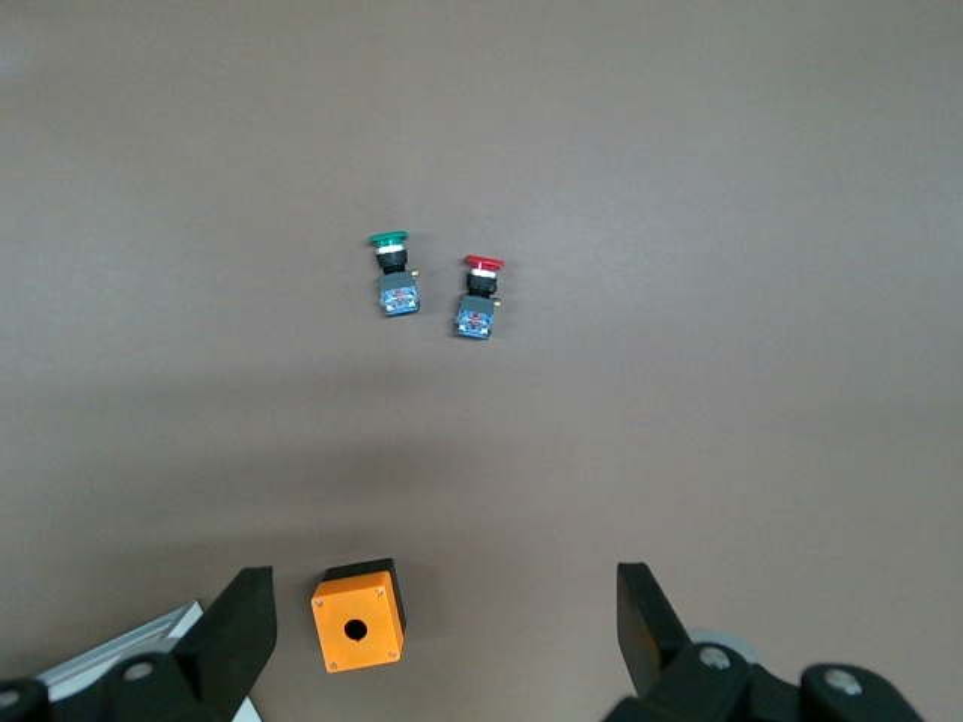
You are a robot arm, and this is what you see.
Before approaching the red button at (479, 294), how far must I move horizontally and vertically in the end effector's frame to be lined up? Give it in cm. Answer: right by 0.9 cm, up by 8.0 cm
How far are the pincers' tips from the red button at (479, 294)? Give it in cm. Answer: 42.3 cm
